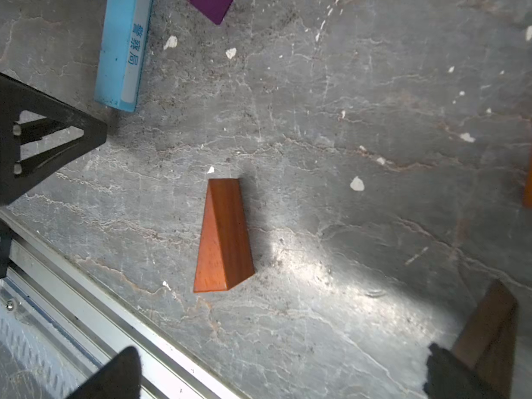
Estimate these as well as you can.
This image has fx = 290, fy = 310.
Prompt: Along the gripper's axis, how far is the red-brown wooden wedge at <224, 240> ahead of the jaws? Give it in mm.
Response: 73

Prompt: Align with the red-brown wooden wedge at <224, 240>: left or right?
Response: left

